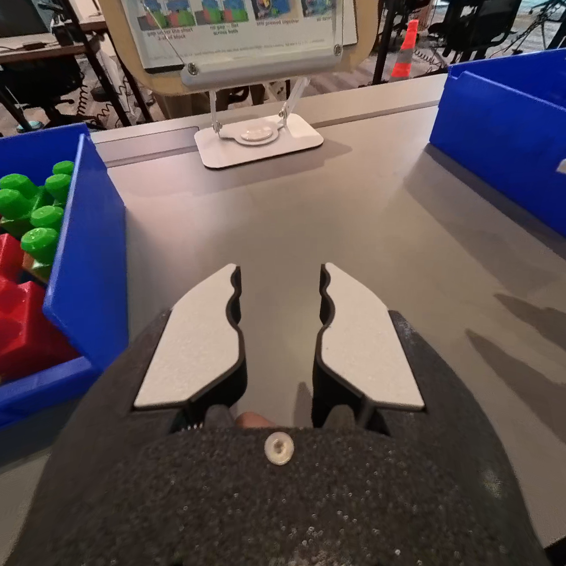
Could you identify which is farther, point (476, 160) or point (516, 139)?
point (476, 160)

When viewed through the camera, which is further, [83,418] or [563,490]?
[563,490]

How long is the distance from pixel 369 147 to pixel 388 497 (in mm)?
495

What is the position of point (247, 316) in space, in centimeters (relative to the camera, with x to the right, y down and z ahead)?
(-3.5, 3.3, 23.4)

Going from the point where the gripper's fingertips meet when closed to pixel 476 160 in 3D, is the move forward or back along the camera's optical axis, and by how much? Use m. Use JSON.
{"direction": "forward", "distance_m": 0.205}

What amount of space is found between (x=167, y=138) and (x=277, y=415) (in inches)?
21.58

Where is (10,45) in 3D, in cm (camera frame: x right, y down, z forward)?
(-182.6, -159.5, 159.3)

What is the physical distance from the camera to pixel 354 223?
12.07 inches

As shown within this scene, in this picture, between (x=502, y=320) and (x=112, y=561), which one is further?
(x=502, y=320)

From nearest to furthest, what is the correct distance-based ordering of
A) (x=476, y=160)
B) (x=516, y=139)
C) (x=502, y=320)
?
(x=502, y=320) → (x=516, y=139) → (x=476, y=160)

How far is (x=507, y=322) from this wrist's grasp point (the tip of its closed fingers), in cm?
22.4

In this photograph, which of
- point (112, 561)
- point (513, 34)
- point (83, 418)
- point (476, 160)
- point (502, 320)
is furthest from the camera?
point (513, 34)

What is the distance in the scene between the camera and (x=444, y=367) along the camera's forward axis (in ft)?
0.230

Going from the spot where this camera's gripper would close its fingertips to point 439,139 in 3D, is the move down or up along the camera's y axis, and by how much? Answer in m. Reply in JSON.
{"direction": "up", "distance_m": 0.233}

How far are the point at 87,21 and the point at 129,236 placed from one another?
7.152 feet

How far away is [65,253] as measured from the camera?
15.5 centimetres

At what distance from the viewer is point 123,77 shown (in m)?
1.951

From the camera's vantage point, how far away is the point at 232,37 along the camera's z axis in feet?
0.959

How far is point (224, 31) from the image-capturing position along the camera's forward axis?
0.289m

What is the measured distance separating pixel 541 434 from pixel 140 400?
0.255 meters

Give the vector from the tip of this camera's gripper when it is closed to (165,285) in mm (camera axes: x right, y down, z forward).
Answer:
(-129, 12, 118)

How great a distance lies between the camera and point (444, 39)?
2.236 m

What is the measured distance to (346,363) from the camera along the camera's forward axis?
0.071 m

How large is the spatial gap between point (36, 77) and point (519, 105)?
2779 millimetres

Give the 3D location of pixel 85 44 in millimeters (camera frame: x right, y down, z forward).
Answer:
(-1103, -1334, 1326)

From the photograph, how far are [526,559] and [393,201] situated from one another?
13.80 inches

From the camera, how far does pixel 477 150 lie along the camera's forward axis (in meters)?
0.342
